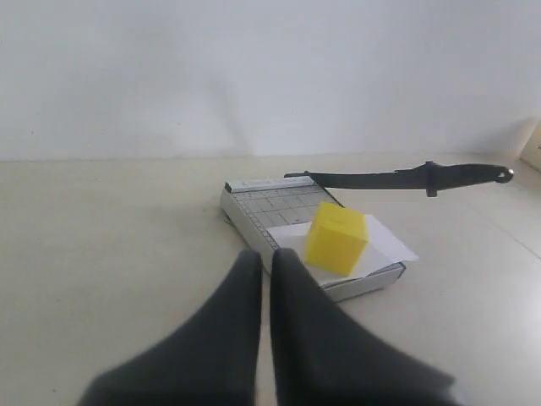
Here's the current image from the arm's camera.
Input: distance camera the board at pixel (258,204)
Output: 59.6 centimetres
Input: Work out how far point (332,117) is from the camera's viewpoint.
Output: 83.8 centimetres
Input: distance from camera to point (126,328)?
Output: 41.2 centimetres
